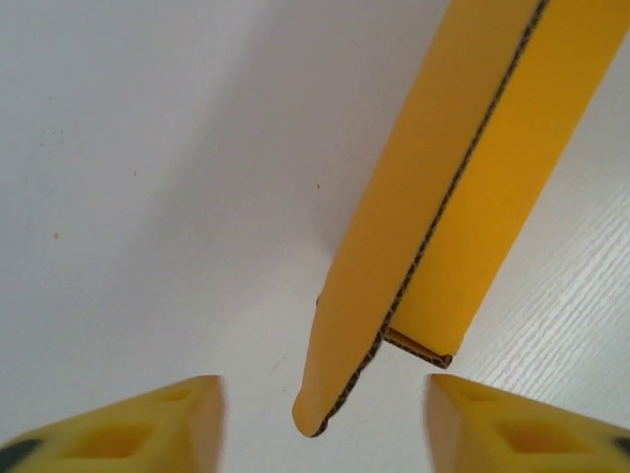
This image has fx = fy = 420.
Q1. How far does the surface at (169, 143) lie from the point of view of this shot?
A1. approximately 223 mm

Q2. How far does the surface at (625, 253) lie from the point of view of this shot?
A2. approximately 200 mm

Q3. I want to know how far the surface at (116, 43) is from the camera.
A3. approximately 224 mm

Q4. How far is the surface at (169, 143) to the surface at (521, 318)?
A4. approximately 201 mm

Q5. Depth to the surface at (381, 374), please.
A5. approximately 217 mm

